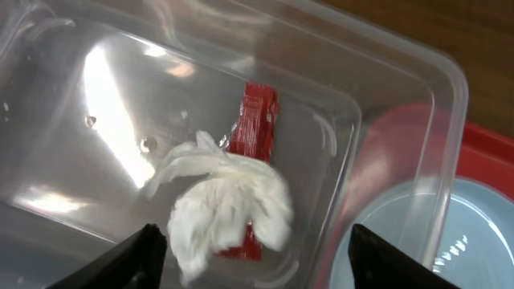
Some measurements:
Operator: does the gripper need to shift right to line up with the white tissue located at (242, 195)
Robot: No.
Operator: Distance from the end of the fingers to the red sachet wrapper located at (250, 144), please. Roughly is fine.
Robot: Approximately 11 cm.
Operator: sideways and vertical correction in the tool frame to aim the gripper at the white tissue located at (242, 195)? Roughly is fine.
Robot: 1 cm to the left and 4 cm down.
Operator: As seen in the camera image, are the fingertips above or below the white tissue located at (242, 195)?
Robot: Below.
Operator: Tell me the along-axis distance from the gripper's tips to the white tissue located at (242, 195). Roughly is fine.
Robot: Approximately 8 cm.
